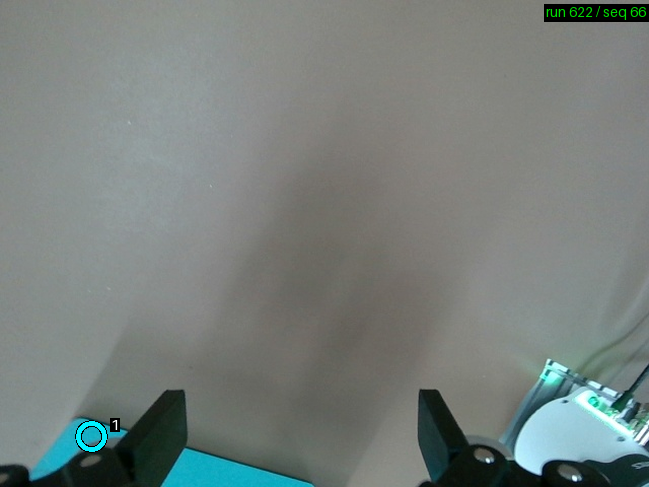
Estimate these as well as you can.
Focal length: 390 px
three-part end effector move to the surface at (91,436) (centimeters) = 23.1 left / 15.0 down / 22.0 forward
